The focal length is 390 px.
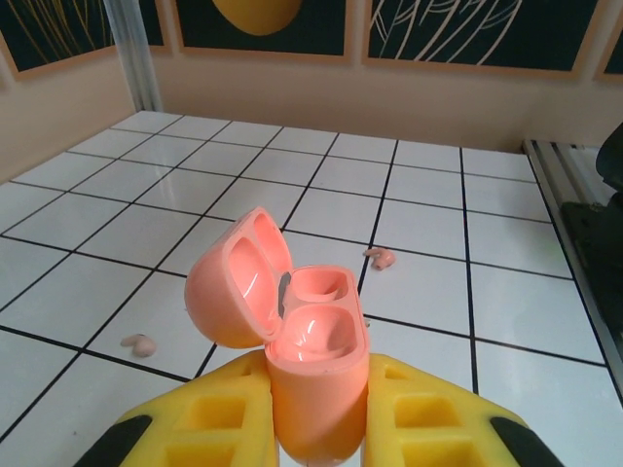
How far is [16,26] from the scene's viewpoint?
54.4cm

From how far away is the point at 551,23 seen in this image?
54.8cm

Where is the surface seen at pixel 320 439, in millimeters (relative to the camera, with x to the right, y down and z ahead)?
(2, 40, 74)

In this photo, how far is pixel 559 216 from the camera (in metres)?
0.458

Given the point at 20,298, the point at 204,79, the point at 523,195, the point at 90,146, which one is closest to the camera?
the point at 20,298

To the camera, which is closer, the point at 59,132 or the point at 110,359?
the point at 110,359

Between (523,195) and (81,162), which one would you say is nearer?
(523,195)

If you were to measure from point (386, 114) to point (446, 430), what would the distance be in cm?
68.3

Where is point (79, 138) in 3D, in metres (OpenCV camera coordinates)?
(-0.407, -0.172, 0.675)

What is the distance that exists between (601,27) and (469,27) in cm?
17.3

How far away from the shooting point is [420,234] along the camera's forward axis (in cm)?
42.8

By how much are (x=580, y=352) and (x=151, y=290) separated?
0.370m

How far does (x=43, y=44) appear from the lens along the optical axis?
58.3cm

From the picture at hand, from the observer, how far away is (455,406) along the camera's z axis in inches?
2.61

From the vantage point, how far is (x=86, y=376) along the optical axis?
0.286 m

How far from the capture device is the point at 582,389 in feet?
0.913

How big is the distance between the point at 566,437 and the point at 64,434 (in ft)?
1.085
